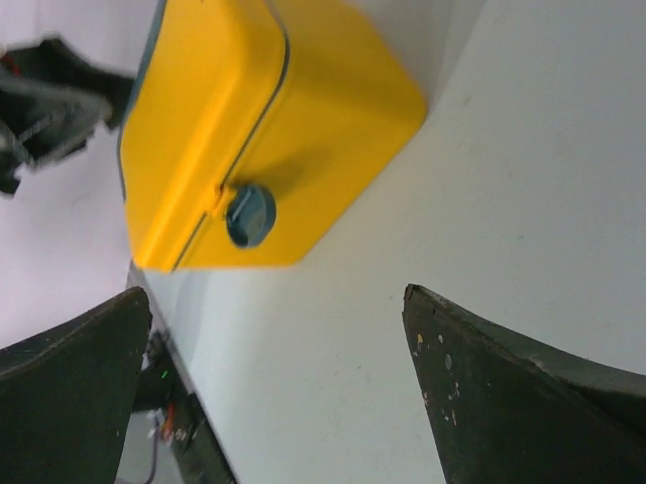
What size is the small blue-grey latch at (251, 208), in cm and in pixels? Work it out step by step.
Actual size ≈ 4.2 cm
Edges: (251, 185), (251, 247)
Size in the image = 247 - 185 = 62 px
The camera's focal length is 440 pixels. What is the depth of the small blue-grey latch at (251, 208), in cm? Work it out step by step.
Depth = focal length × actual size / size in the image = 440 × 4.2 / 62 = 29.8 cm
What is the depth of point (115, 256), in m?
0.87
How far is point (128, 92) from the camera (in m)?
0.39
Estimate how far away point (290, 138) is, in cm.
26.9
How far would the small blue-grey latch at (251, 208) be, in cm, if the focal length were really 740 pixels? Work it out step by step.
Depth = focal length × actual size / size in the image = 740 × 4.2 / 62 = 50.1 cm
